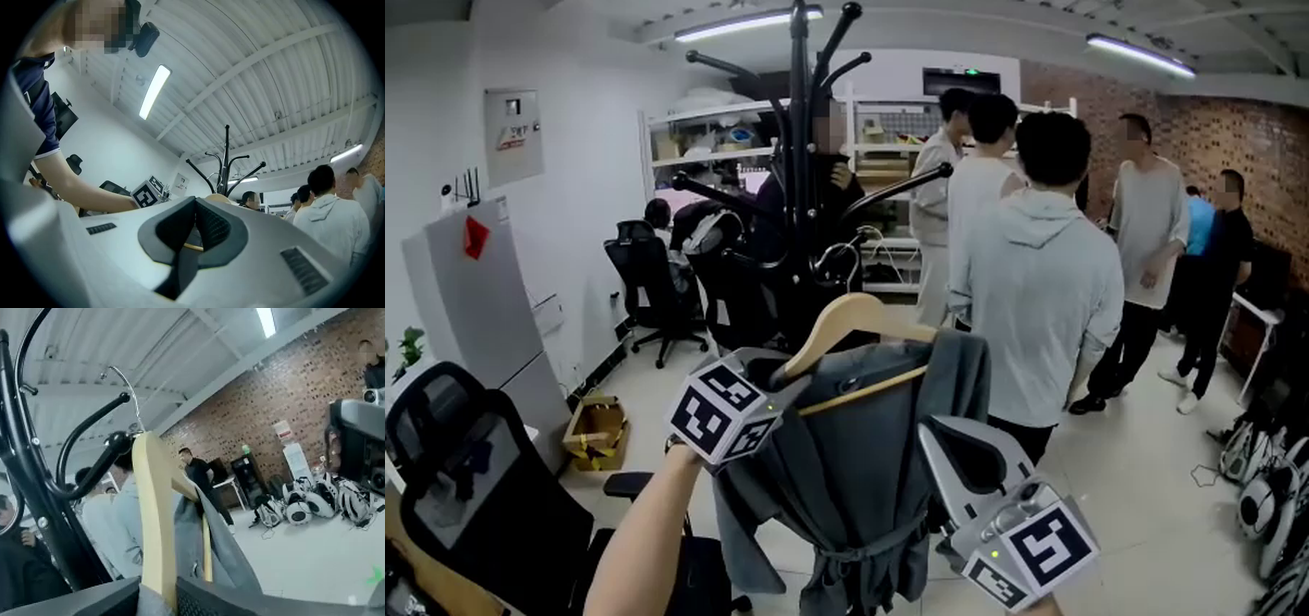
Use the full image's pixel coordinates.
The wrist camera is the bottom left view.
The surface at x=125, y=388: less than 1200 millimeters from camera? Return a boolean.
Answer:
false
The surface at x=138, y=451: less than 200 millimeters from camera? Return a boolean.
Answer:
true
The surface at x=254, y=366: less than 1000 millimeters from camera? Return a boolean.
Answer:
false
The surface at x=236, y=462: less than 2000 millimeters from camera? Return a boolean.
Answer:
false
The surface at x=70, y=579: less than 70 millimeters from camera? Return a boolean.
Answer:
false
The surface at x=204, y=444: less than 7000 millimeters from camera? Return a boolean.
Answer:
true
